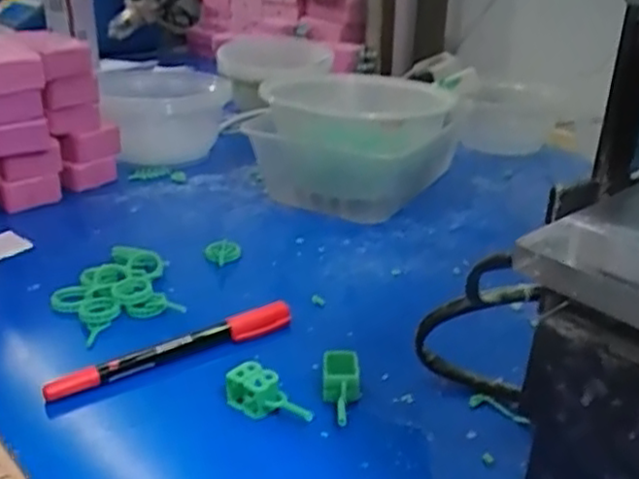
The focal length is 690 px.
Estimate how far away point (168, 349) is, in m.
0.368
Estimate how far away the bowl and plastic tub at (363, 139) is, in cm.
60.5
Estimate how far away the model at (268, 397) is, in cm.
33.5
